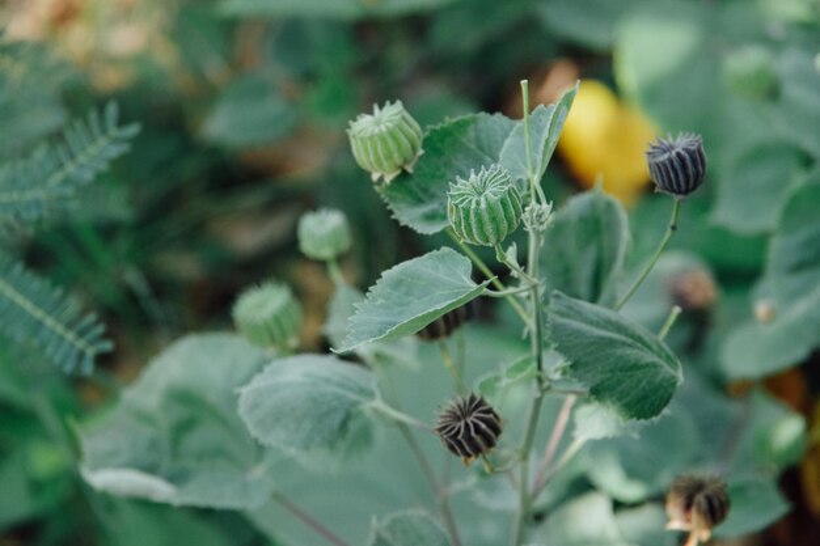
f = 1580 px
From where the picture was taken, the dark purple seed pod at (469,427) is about 39 centimeters away.
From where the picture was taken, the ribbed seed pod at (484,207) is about 36 centimeters away.
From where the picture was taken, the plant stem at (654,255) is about 41 centimeters away.
